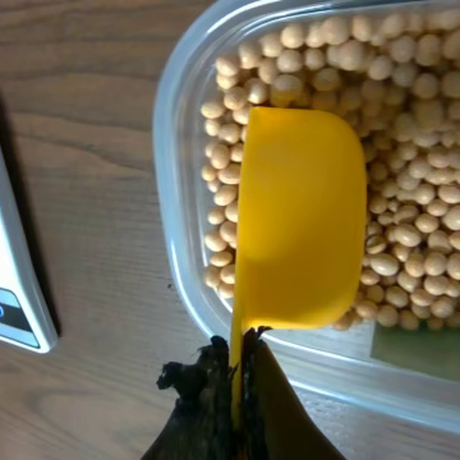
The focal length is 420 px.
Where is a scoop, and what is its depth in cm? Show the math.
Position in the image: (300, 205)
Opposite edges: (295, 328), (307, 110)
Apparent span = √((307 - 295)² + (328 - 110)²) = 218 px
Real span ≈ 5.6 cm
Distance from the camera = focal length × real span / apparent span = 420 × 5.6 / 218 = 10.8 cm
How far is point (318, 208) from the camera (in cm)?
10.4
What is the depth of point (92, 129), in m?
0.215
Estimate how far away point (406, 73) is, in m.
0.103
